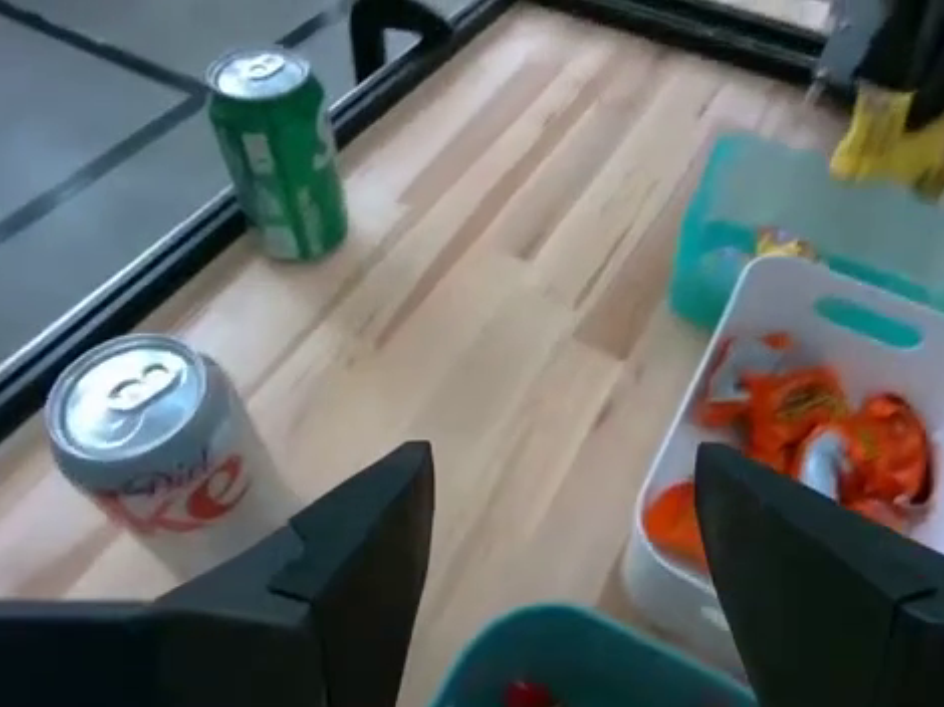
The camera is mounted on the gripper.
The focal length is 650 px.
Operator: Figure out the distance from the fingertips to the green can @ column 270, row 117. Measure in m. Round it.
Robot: That's about 0.31 meters.
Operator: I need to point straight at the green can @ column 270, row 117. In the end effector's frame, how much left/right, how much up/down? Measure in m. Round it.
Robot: In the tool frame, pointing the fingers straight at the green can @ column 270, row 117 calls for a shift of 0.14 meters to the left and 0.06 meters up.
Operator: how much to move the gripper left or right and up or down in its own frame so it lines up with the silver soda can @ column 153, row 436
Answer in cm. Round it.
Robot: You'd move 13 centimeters to the left and 4 centimeters down.
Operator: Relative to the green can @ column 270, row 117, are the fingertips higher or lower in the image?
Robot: In the image, the fingertips appear lower than the green can @ column 270, row 117.
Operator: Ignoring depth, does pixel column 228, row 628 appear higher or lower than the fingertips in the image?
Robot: Pixel column 228, row 628 is lower in the image.
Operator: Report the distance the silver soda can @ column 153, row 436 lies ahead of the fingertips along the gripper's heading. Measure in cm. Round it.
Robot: Approx. 10 centimeters.
